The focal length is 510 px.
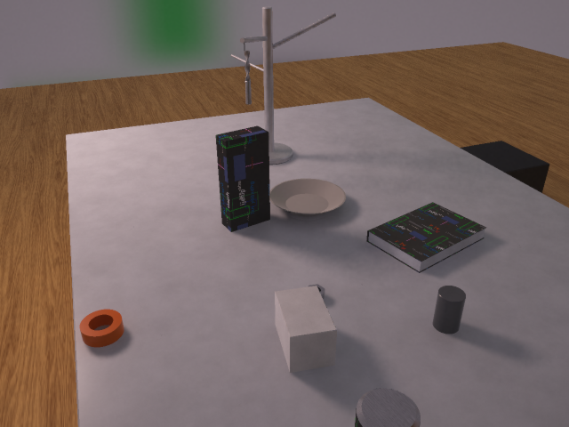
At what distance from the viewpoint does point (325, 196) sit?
41.05 inches

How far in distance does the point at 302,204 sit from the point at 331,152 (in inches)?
11.22

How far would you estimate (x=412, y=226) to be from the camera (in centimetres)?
90.5

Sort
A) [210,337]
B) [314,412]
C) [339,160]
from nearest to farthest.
[314,412], [210,337], [339,160]

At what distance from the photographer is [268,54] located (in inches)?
43.85

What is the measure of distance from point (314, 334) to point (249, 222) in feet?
1.206

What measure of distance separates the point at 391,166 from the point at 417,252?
0.390m

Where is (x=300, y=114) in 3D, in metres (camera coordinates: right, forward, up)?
(0.048, 1.514, 0.292)

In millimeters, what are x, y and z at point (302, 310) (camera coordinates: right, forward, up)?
(23, 652, -124)

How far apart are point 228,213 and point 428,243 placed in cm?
34.9

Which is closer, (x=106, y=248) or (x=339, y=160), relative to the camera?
(x=106, y=248)

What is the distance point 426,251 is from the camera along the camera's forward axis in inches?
32.92

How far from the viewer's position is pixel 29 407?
1526 mm

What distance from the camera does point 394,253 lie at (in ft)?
2.820

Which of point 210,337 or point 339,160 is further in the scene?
point 339,160

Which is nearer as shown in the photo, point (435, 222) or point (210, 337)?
point (210, 337)

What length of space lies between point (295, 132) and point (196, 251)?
60.0 centimetres

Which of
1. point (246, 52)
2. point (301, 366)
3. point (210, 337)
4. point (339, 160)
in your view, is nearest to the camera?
point (301, 366)

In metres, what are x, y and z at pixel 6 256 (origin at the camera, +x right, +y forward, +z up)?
(-1.203, 2.224, -0.187)

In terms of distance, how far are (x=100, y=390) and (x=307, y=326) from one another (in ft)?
0.854

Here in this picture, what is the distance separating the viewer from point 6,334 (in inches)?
70.81

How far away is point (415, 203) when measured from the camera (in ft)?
3.374

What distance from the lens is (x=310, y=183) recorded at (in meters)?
1.070
